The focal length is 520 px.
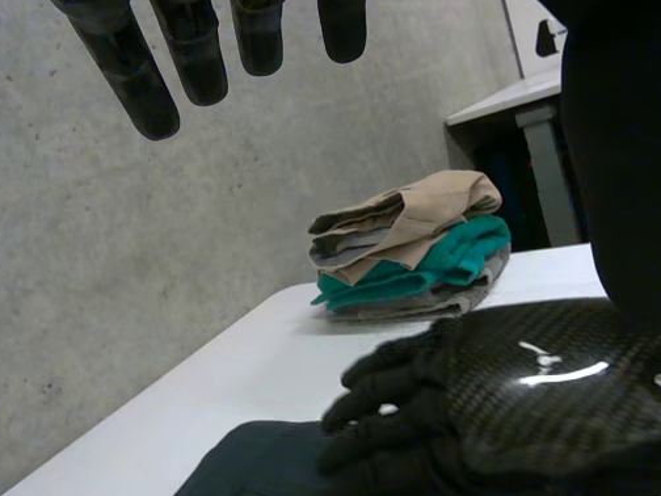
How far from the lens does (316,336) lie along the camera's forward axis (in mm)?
692

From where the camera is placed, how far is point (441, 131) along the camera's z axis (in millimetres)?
1701

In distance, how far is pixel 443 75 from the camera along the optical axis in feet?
5.83

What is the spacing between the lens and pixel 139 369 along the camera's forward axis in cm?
74.8

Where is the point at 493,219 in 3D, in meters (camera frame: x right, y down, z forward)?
(0.211, -0.036, 0.653)

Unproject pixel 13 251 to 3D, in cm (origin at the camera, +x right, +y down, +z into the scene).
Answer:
(-38.3, 0.4, 64.2)

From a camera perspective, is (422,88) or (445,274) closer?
(445,274)

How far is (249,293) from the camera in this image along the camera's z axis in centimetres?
93.3

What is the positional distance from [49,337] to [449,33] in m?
1.71

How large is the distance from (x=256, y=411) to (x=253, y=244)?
45.0cm

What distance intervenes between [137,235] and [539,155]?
1276mm

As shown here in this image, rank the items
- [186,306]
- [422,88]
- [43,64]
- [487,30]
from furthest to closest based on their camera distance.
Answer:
[487,30] → [422,88] → [186,306] → [43,64]

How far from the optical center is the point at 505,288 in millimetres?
624

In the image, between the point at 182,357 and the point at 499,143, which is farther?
the point at 499,143

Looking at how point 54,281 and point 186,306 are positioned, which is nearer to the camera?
point 54,281

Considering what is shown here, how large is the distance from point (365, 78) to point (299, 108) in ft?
1.04

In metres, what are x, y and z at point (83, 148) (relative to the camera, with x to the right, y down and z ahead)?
(-0.341, -0.137, 0.729)

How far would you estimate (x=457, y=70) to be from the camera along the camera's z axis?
1.89 meters

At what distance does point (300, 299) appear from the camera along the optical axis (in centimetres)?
87.5

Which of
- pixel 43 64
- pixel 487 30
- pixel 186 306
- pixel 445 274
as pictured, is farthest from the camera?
pixel 487 30

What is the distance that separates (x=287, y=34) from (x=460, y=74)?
1.00 meters

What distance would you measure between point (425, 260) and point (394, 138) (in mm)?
913

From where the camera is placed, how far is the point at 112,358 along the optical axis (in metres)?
0.72
